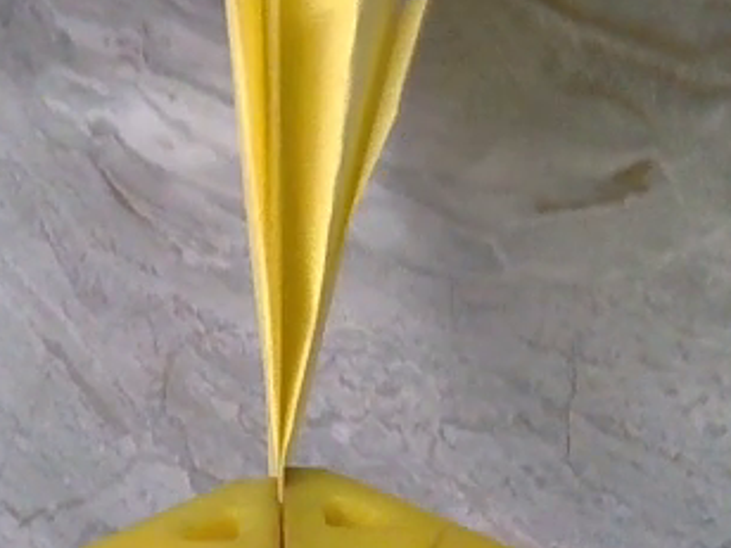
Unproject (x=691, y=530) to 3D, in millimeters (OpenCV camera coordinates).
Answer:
(53, 42, 164)

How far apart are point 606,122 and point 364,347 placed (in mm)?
71

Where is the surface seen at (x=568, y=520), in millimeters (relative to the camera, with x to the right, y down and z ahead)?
(36, 44, 178)

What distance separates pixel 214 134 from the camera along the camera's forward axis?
228 millimetres

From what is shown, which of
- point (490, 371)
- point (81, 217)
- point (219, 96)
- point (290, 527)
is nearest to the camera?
point (290, 527)

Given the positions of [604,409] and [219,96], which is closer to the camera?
[604,409]

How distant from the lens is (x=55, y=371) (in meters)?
0.278

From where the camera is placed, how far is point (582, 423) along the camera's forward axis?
0.174 metres

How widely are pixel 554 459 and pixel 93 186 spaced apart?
15.1 cm

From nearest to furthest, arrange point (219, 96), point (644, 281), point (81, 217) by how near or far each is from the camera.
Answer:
point (644, 281), point (219, 96), point (81, 217)

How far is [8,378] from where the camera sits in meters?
0.295

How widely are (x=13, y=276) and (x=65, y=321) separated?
3.3 cm

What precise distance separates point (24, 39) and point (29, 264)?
0.071 m

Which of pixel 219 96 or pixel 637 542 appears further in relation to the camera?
pixel 219 96

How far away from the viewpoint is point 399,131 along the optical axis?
19.3 centimetres

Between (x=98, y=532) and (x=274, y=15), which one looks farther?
(x=98, y=532)

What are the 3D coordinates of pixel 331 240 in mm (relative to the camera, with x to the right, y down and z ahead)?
(-4, -4, 96)

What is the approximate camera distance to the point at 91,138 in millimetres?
260

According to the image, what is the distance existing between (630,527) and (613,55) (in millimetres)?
82

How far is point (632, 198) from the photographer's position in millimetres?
165

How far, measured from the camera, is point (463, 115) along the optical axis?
7.24 inches

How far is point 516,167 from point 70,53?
0.152 metres

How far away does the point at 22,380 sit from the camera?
0.290 metres
